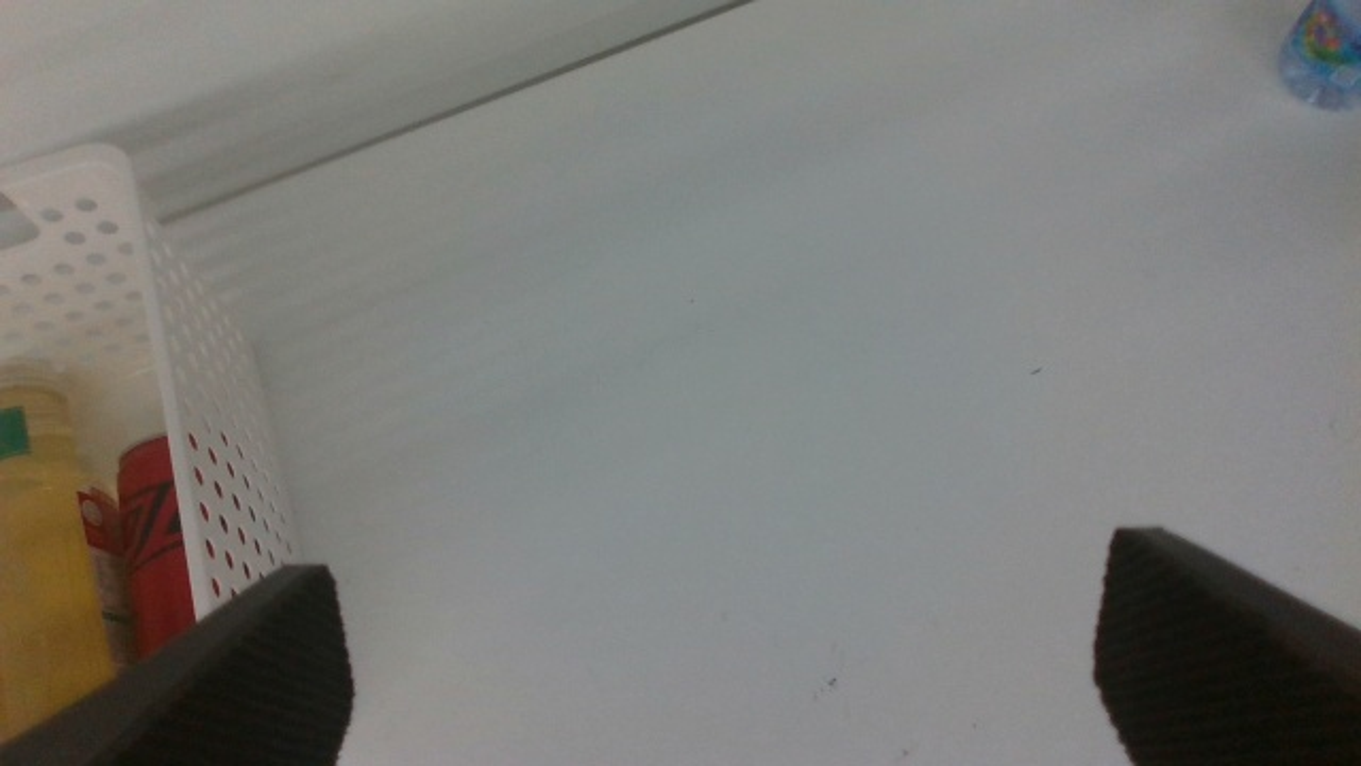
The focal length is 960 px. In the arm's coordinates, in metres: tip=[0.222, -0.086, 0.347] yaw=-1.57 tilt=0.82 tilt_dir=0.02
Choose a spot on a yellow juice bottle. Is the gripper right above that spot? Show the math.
Yellow juice bottle: at (43, 575)
Where the gripper would land: below the image
Gap right in the image: about -0.283 m
Gap up in the image: about 0.086 m
Image right, in the arm's axes = (cos(yaw), sin(yaw)) = (cos(-1.57), sin(-1.57)) = (0.001, -1.000)
Image up, in the arm's axes = (-sin(yaw), cos(yaw)) = (1.000, 0.001)
Move = gap right * image right + gap up * image up = -0.283 * (0.001, -1.000) + 0.086 * (1.000, 0.001) = (0.086, 0.283) m
Target = tip + move = (0.222, -0.086) + (0.086, 0.283) = (0.308, 0.197) m
Length of the move = sqrt(0.086^2 + 0.283^2) = 0.296 m
Lined up (within 0.02 m)? 0.296 >= 0.02, so no
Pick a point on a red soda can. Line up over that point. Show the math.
Red soda can: at (154, 543)
Where the gripper would land: below the image
Gap right in the image: about -0.237 m
Gap up in the image: about 0.097 m
Image right, in the arm's axes = (cos(yaw), sin(yaw)) = (cos(-1.57), sin(-1.57)) = (0.001, -1.000)
Image up, in the arm's axes = (-sin(yaw), cos(yaw)) = (1.000, 0.001)
Move = gap right * image right + gap up * image up = -0.237 * (0.001, -1.000) + 0.097 * (1.000, 0.001) = (0.097, 0.237) m
Target = tip + move = (0.222, -0.086) + (0.097, 0.237) = (0.319, 0.151) m
Length of the move = sqrt(0.097^2 + 0.237^2) = 0.256 m
Lined up to begin with (within 0.02 m)? 0.256 >= 0.02, so no
